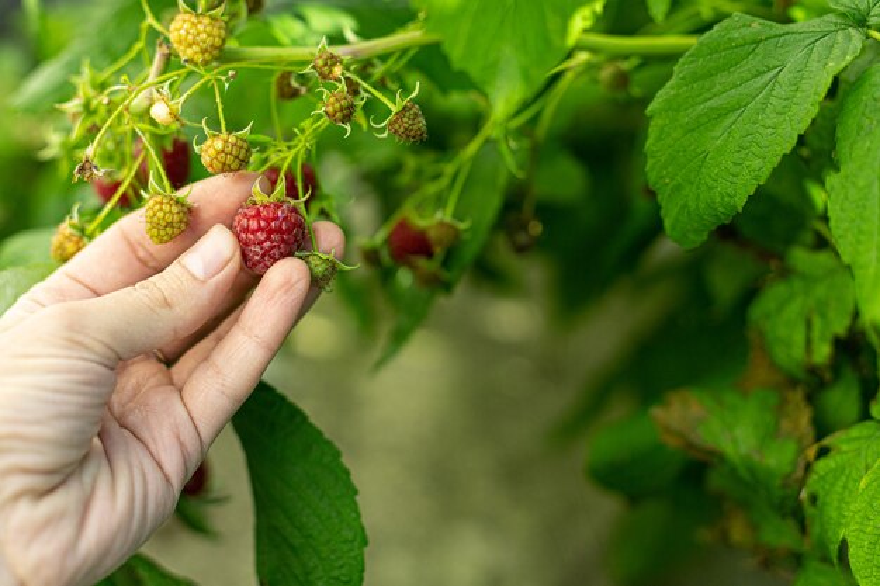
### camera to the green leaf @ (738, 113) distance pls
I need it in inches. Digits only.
18.6

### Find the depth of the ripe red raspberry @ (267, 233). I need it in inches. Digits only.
18.9

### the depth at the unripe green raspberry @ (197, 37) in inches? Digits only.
18.8

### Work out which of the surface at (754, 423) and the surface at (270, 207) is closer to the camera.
surface at (270, 207)

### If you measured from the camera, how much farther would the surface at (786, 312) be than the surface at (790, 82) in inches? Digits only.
4.1

